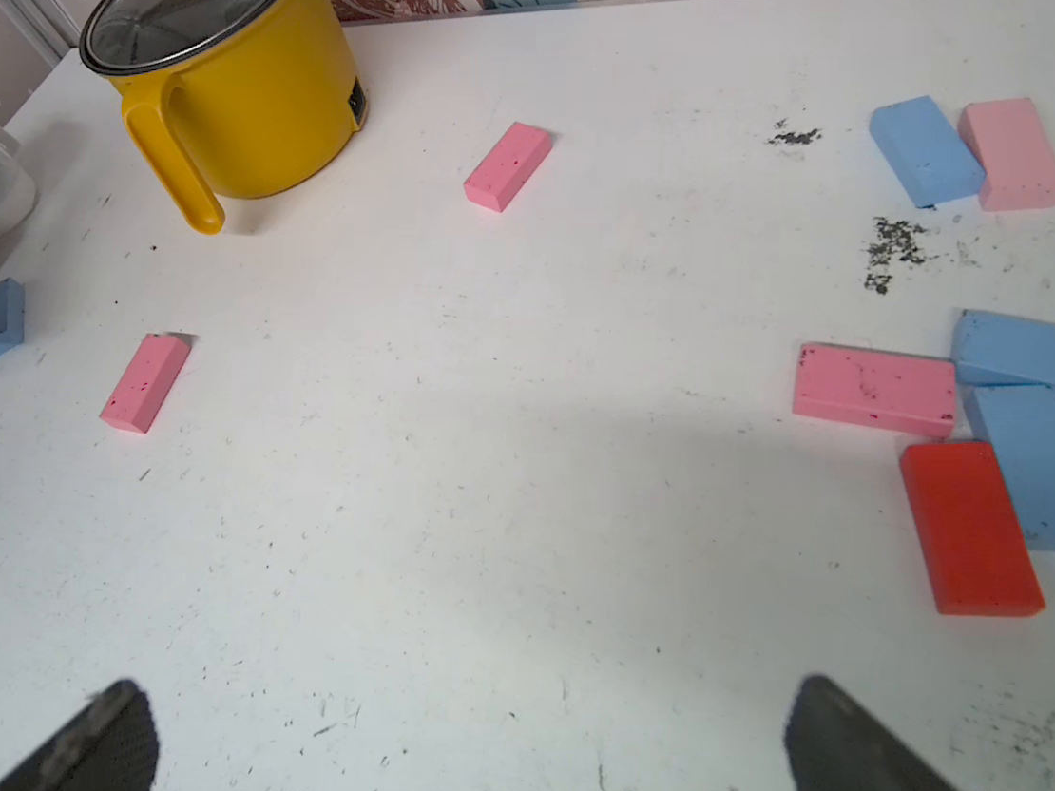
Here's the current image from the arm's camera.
* **the red block at (972,540) depth from viewpoint:** 24.4 cm
* **grip width for the pink block at (858,386):** 3.2 cm
